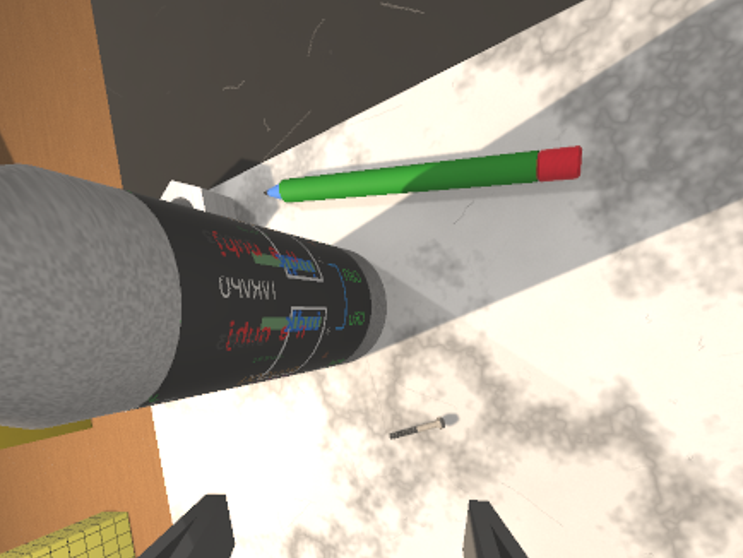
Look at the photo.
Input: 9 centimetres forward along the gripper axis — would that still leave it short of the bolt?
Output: nope
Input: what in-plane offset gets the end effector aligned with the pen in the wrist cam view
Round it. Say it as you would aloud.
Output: right by three centimetres / up by eight centimetres
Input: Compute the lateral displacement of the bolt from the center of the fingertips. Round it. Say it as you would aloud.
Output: right by two centimetres
